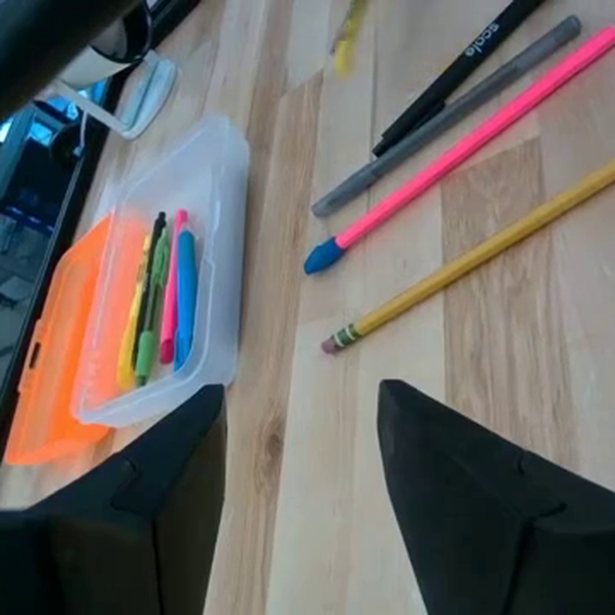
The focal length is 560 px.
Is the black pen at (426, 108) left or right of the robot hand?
right
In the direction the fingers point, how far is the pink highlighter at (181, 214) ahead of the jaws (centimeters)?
34.3 centimeters
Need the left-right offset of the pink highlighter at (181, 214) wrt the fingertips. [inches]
2.8 inches left
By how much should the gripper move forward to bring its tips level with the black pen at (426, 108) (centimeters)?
20.8 centimeters
